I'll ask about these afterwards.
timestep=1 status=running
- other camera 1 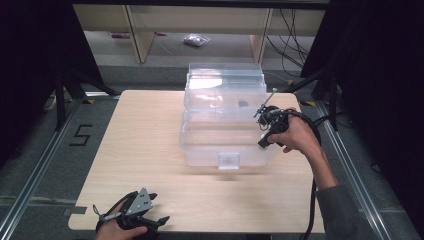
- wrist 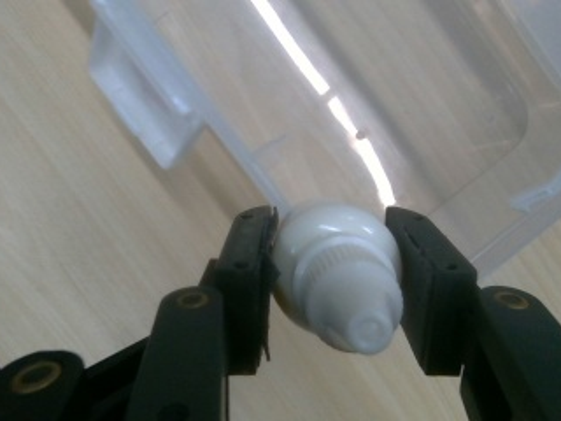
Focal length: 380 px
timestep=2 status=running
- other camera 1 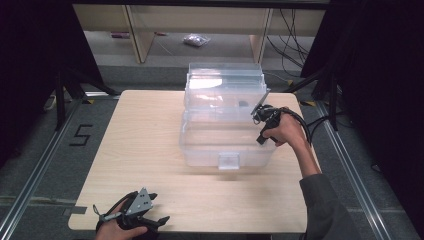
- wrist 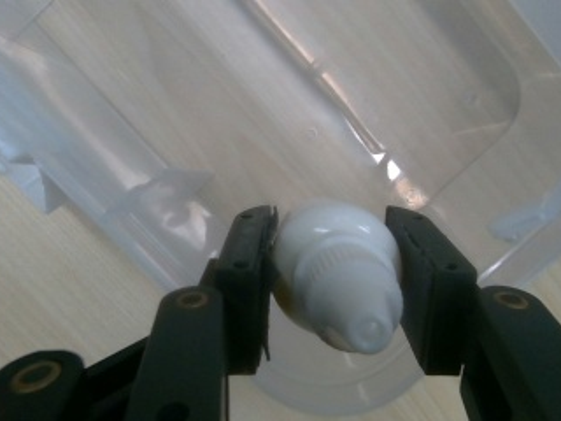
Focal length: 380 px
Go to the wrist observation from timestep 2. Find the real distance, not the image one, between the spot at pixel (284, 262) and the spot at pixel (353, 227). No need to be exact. 2 cm
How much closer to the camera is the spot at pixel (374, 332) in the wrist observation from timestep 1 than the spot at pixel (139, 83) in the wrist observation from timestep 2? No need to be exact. 14 cm
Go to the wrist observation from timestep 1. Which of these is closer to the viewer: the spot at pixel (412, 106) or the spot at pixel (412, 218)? the spot at pixel (412, 218)
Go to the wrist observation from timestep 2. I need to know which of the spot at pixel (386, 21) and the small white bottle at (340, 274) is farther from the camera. the spot at pixel (386, 21)
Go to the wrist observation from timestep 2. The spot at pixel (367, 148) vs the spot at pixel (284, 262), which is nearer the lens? the spot at pixel (284, 262)
